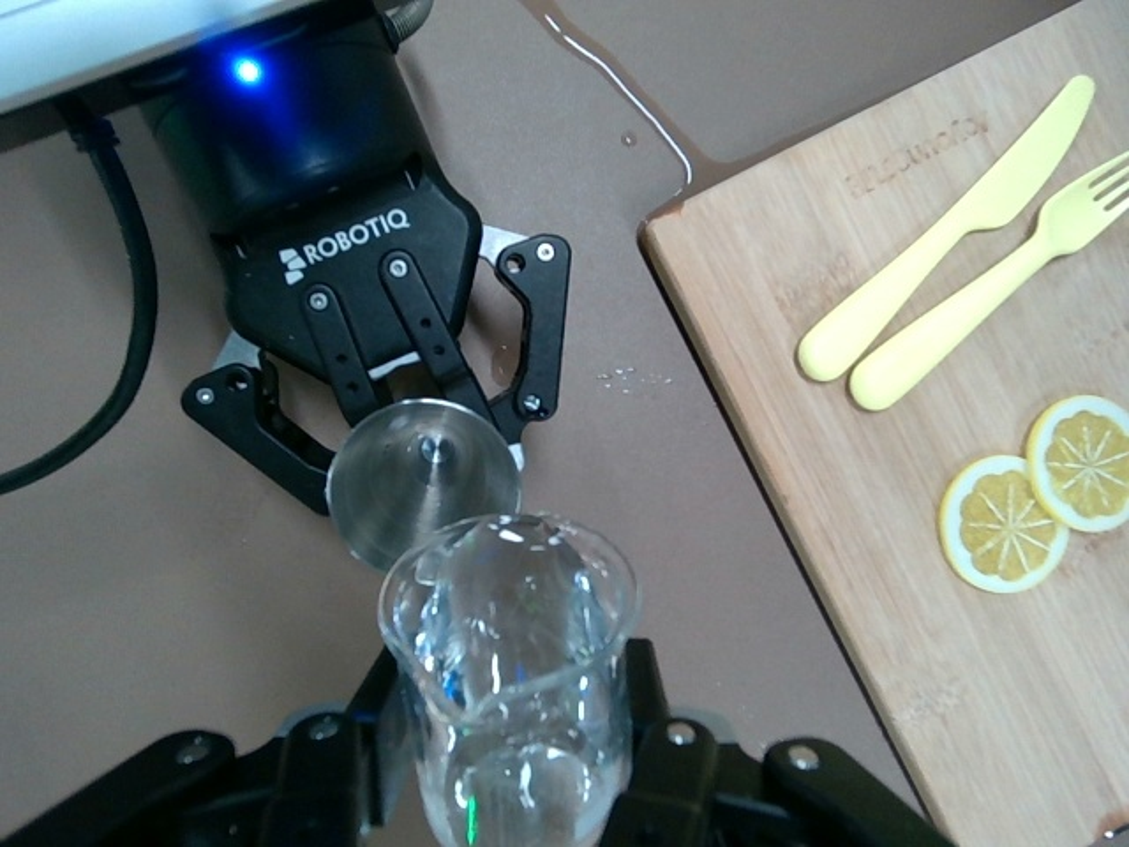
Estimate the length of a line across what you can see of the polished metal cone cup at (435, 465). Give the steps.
Real size: about 4.4 cm
Opposite edges: (331, 513), (501, 436)
Size in pixels = sqrt((501 - 331)^2 + (513 - 436)^2) = 187 px
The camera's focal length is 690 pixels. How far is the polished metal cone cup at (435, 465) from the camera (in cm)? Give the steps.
Distance = focal length * real size / size in pixels = 690 * 4.4 / 187 = 16.2 cm
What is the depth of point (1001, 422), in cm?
28.9
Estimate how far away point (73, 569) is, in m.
0.28
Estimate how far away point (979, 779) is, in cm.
29.3
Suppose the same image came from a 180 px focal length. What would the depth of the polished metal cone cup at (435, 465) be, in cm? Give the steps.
Distance = focal length * real size / size in pixels = 180 * 4.4 / 187 = 4.2 cm
